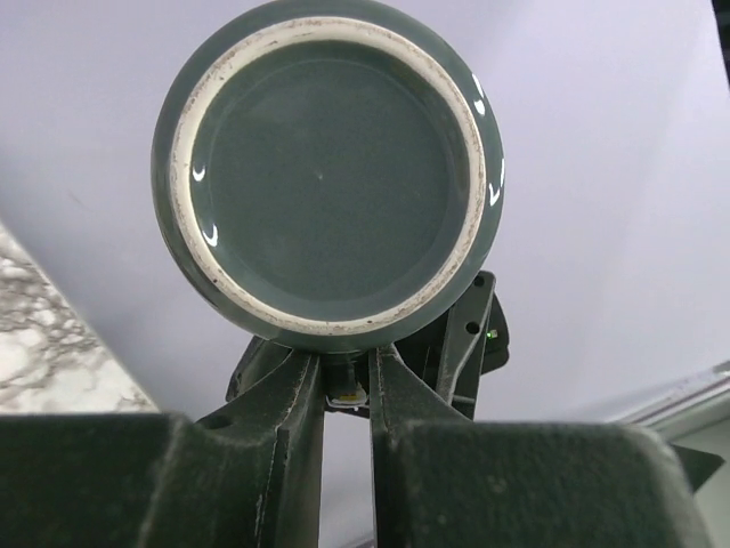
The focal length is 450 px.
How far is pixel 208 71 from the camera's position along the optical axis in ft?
0.30

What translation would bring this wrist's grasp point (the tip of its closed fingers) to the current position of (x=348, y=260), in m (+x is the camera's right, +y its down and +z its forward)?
(0.002, -0.023, -0.044)

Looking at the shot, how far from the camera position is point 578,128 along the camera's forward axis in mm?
619

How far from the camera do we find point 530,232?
26.36 inches

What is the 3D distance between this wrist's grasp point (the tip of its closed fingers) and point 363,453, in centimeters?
71.7

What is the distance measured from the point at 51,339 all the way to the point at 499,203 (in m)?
0.63

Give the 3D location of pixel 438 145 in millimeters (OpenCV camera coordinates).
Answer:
(16, -30, 100)

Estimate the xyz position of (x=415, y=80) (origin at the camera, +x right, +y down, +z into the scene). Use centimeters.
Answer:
(1.0, -4.3, 9.5)

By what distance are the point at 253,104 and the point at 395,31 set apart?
0.03 metres

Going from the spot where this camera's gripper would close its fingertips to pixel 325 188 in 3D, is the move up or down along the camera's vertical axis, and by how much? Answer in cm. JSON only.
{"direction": "up", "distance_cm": 3.9}

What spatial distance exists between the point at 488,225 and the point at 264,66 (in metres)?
0.06

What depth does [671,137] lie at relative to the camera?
63.4cm

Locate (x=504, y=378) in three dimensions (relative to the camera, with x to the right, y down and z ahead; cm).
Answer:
(23.3, 16.8, 75.8)

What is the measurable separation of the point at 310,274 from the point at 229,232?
2.1 cm

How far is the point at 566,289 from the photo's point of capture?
70.8 centimetres

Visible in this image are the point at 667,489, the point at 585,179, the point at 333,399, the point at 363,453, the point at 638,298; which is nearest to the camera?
the point at 667,489

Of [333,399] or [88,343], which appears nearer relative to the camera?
[333,399]

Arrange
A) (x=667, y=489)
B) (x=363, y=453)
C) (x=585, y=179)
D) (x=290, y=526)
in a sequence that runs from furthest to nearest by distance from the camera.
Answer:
(x=363, y=453)
(x=585, y=179)
(x=290, y=526)
(x=667, y=489)

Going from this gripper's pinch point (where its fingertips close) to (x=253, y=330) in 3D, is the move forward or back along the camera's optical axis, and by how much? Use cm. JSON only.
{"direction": "back", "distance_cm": 4.3}

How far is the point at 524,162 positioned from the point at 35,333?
0.68 meters

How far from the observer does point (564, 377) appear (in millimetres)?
769

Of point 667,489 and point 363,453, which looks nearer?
point 667,489

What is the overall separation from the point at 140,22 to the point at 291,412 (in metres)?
0.64

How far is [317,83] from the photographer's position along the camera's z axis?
0.10 meters

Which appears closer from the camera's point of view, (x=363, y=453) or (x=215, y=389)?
(x=215, y=389)

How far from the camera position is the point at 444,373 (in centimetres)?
22.1

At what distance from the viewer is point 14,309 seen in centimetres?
52.8
